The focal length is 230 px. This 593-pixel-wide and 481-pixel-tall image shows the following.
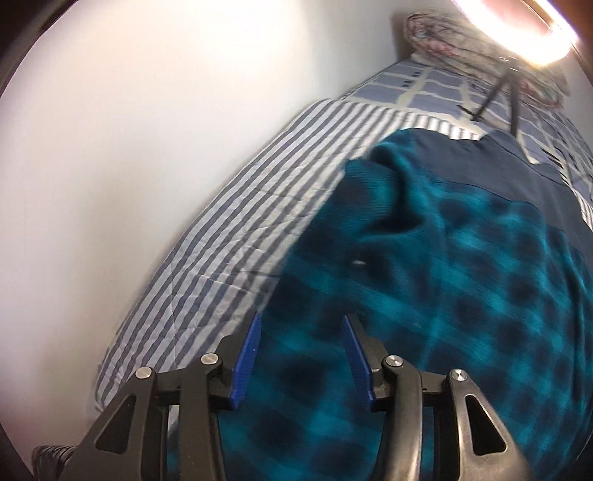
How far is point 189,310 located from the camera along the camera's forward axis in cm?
24.1

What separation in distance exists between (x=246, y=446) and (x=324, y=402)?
0.084 metres

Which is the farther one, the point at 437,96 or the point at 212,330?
the point at 437,96

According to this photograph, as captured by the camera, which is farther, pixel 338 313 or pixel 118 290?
pixel 118 290

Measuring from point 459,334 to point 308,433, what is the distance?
0.147 meters

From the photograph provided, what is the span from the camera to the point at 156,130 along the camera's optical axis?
22.1 centimetres

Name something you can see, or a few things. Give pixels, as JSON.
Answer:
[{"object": "folded blanket", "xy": [463, 41]}]

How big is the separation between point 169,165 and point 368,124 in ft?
1.039

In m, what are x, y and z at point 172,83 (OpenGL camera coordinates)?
(-0.166, 0.226, -0.201)

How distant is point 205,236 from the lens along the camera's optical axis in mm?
275

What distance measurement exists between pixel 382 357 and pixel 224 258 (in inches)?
8.46

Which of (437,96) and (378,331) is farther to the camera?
(437,96)

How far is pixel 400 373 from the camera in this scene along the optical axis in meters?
0.064

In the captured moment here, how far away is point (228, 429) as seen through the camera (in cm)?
15.6

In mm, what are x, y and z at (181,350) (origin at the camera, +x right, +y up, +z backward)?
(-134, -110, -220)

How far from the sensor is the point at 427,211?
20.6cm

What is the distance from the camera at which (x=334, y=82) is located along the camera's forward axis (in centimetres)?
41.3

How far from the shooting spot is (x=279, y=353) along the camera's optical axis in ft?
0.601
